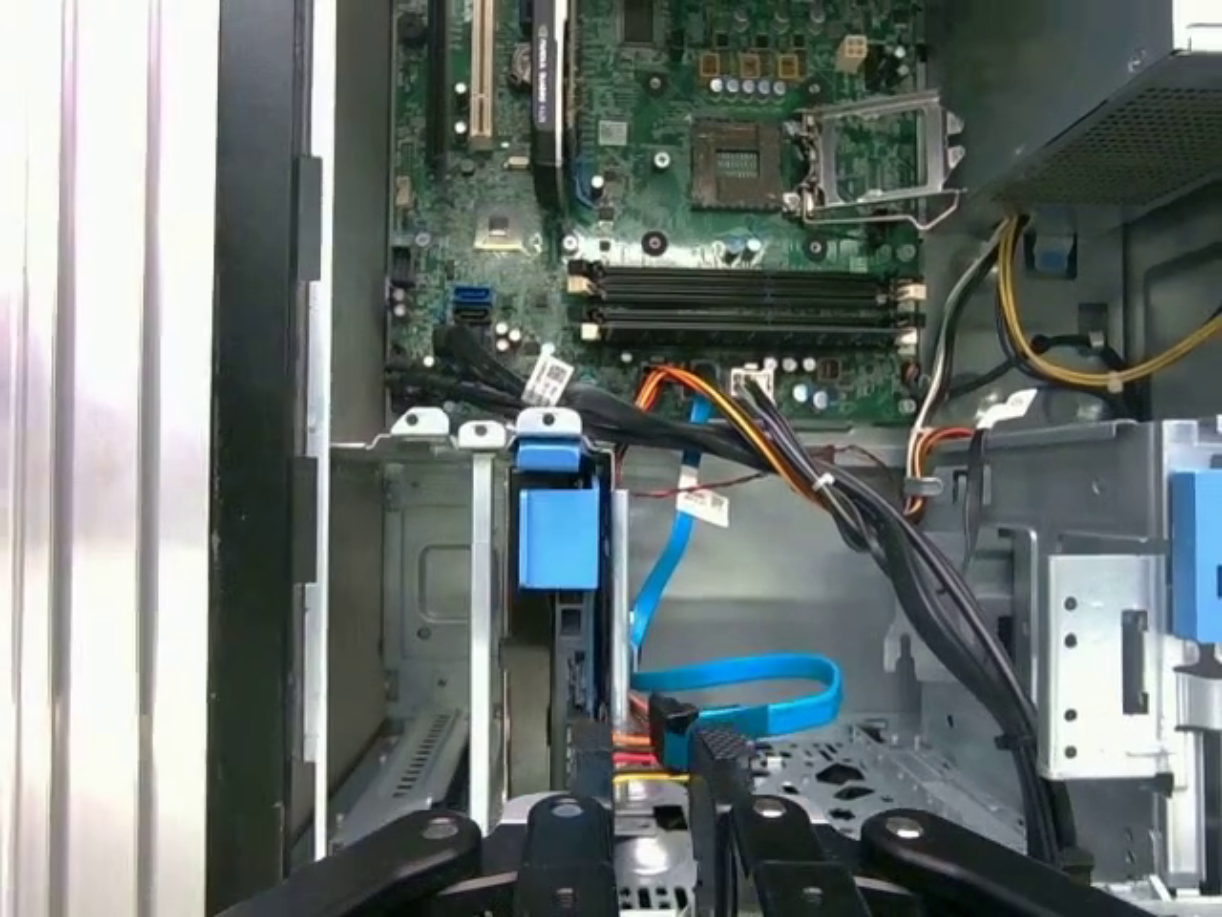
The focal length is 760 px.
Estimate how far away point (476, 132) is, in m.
0.329
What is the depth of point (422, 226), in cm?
34.1
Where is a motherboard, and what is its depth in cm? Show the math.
Position in the image: (638, 182)
Edges: (392, 203), (911, 213)
Apparent size = √((911 - 392)² + (213 - 203)²) = 519 px
Actual size ≈ 23.5 cm
Distance from the camera = focal length · actual size / apparent size = 760 · 23.5 / 519 = 34.4 cm
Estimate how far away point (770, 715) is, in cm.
17.4
